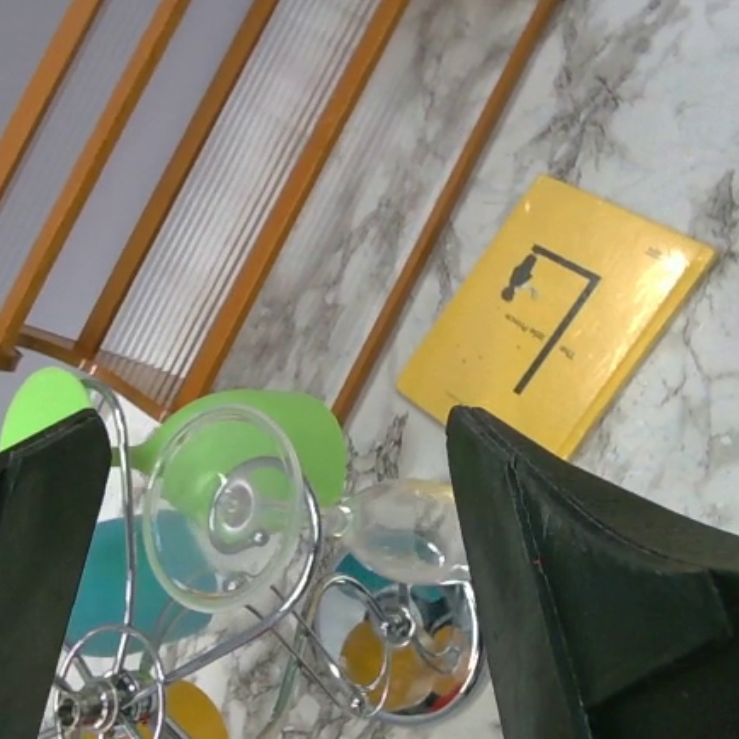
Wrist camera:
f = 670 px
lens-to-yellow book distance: 51.1 cm
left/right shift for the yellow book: 21.9 cm right
